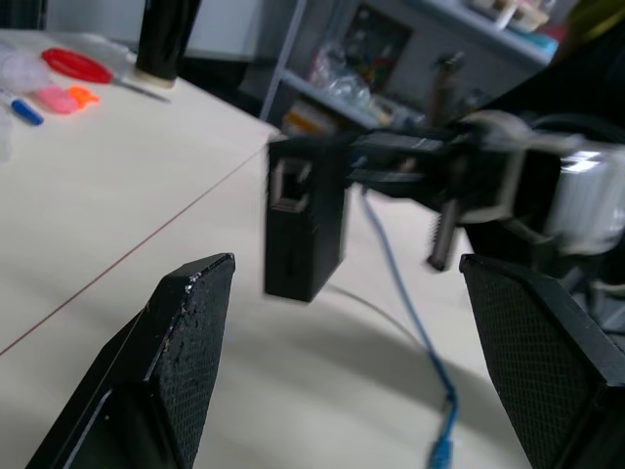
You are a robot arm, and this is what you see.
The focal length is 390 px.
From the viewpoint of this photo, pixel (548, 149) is 16.1 cm away.
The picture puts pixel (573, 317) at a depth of 6.6 cm.
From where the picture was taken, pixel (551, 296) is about 7.1 cm away.
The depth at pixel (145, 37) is 60.0 cm.
